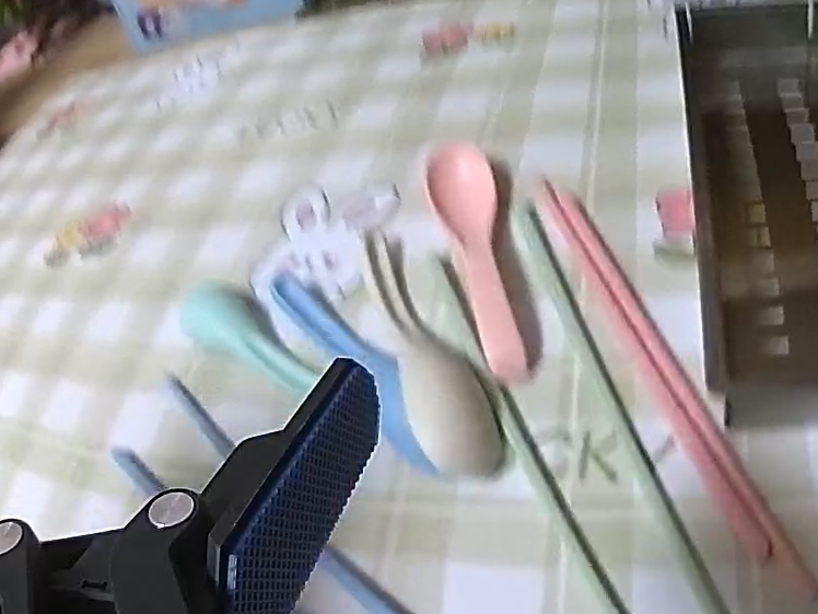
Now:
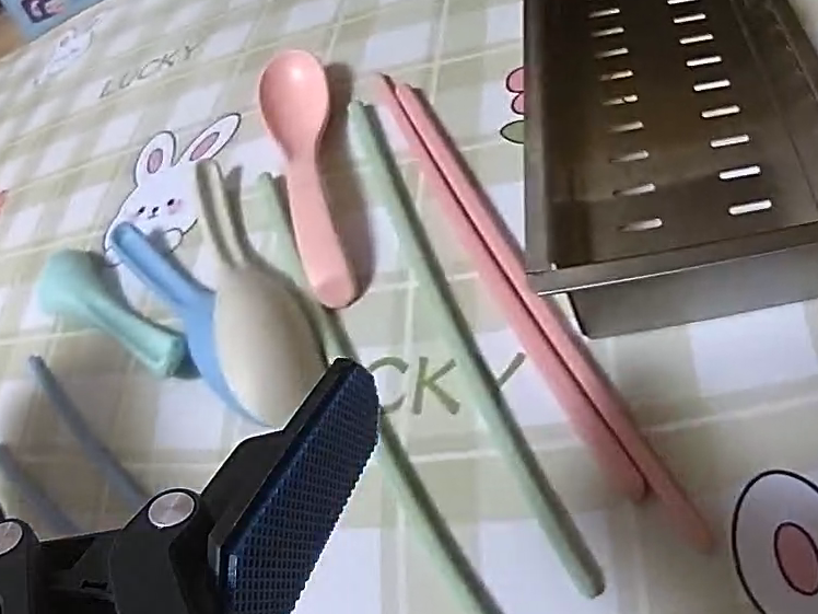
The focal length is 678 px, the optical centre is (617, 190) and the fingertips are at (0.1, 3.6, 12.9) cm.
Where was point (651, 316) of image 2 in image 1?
[779, 423]
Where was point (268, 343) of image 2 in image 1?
[452, 410]
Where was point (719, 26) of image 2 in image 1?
out of view
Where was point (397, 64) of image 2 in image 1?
[555, 170]
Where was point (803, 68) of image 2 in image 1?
out of view
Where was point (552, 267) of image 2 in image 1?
[709, 382]
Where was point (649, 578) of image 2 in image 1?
out of view
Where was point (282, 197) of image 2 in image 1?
[452, 277]
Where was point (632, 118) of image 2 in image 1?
[766, 249]
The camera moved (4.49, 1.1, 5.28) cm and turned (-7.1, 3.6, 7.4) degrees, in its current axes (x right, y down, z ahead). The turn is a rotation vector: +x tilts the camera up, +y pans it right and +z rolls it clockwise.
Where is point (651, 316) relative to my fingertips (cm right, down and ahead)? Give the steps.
In image 1: (779, 423)
Lens distortion: too large to triangulate
Estimated depth ≈ 19.4 cm
Right of the camera = (x − centre x) × depth / focal length = (651 − 617) × 19.4 / 678 = 1.0 cm
Down from the camera = (y − centre y) × depth / focal length = (316 − 190) × 19.4 / 678 = 3.6 cm
From the fingertips = (right, down, depth) − fingertips = (1.0, 3.6, 19.4) − (0.1, 3.6, 12.9) = (0.9, 0.0, 6.5) cm
Between the fingers? no
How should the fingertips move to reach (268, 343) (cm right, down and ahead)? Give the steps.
In image 1: (452, 410)
Lens distortion: too large to triangulate
Estimated depth ≈ 19.1 cm
Right of the camera ≈ -11.1 cm
Down from the camera ≈ 4.9 cm
From the fingertips = (right, down, depth) − fingertips = (-11.1, 4.9, 19.1) − (0.1, 3.6, 12.9) = (-11.2, 1.3, 6.2) cm
Between the fingers? no
